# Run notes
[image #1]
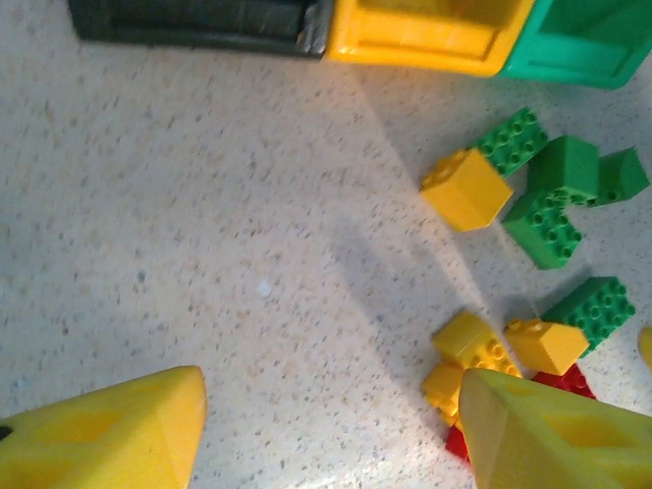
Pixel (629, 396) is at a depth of 30.3 cm.
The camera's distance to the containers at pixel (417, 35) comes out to 22.6 cm.
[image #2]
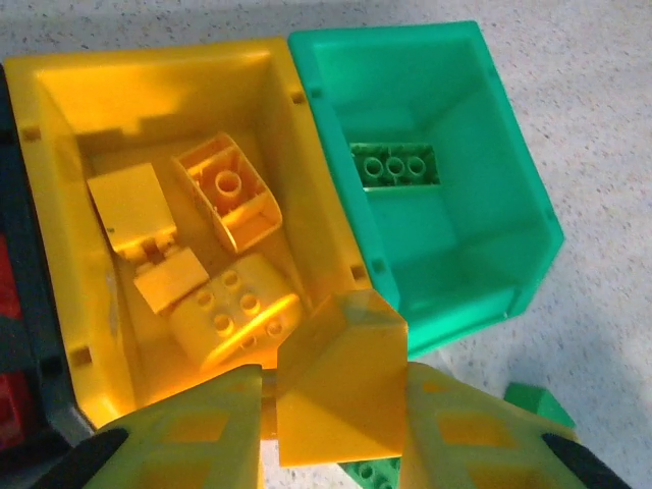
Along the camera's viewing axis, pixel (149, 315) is 22.0 cm out.
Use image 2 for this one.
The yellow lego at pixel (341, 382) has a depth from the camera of 8.3 cm.
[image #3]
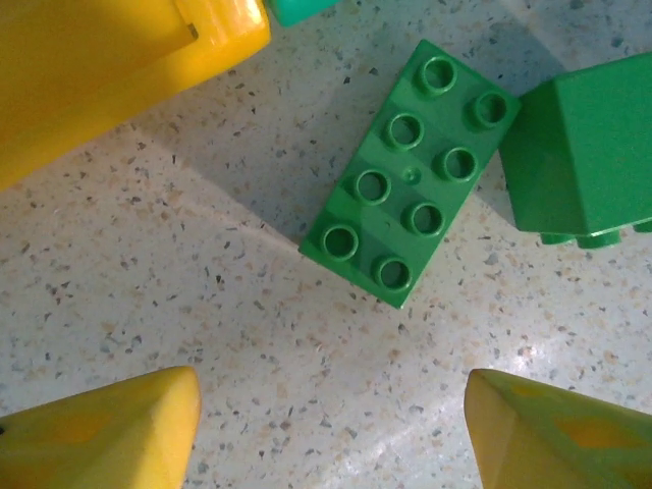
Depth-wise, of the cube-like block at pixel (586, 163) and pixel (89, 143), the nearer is the cube-like block at pixel (586, 163).
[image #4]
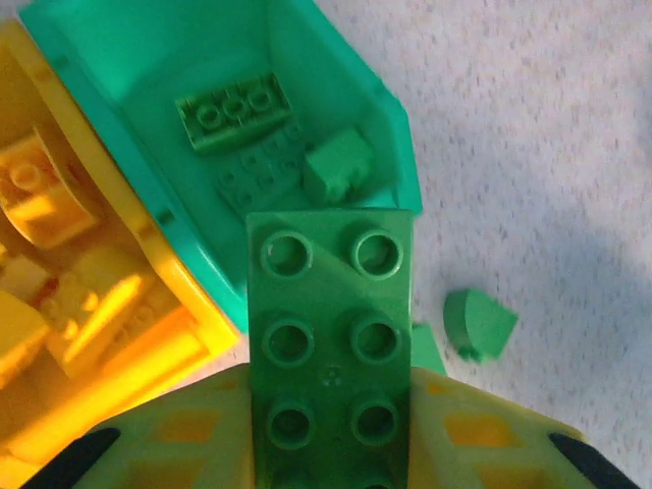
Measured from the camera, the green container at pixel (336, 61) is 19.1 cm away.
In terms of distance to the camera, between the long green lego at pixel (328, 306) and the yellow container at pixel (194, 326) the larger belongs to the yellow container.
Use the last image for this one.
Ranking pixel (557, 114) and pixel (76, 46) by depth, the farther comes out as pixel (557, 114).
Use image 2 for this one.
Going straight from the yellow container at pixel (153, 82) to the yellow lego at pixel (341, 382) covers 16.8 cm.
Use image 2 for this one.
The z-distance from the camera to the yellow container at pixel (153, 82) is 18.4 cm.
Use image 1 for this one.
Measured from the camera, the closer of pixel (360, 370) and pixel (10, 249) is pixel (10, 249).
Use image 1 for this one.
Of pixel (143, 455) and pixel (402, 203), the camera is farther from pixel (402, 203).
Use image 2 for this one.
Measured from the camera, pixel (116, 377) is 15.8 cm away.
